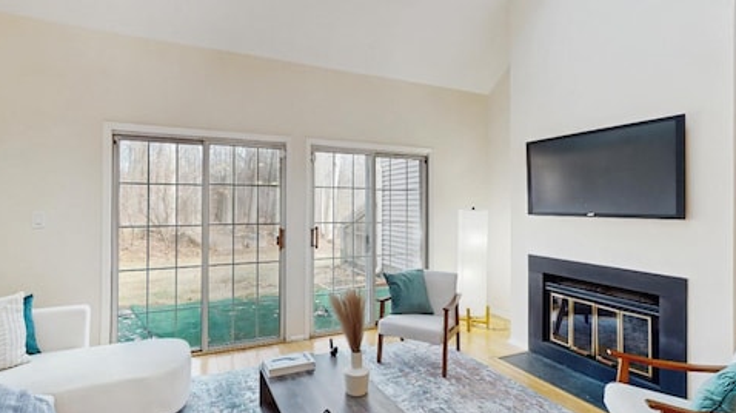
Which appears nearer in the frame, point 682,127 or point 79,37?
point 682,127

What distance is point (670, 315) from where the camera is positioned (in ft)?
9.09

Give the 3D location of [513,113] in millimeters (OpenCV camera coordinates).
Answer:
(1411, -910, 3985)

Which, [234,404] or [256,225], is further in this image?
[256,225]

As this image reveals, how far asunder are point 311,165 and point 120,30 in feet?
6.69

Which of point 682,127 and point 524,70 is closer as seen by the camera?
point 682,127

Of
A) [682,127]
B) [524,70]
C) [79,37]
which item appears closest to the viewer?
[682,127]

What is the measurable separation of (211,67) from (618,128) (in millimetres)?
3427

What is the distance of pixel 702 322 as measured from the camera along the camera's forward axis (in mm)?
2621

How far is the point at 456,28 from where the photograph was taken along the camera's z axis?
4218mm

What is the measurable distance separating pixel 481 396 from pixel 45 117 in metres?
3.97

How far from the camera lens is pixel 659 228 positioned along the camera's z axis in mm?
2834

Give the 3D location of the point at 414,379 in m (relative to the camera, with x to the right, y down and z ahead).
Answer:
(0.36, 1.37, 3.21)

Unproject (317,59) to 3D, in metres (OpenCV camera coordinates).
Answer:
(-0.52, -1.51, 4.09)

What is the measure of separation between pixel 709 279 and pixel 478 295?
232cm

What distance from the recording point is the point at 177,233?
3600mm

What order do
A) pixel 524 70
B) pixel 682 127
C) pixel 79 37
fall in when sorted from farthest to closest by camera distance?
pixel 524 70
pixel 79 37
pixel 682 127

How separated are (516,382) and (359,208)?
2261 millimetres

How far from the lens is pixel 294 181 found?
4.06 meters

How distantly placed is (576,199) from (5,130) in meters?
4.53

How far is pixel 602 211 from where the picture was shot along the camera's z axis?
3.11 meters

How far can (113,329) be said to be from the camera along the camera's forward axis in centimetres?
337

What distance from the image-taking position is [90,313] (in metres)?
3.15
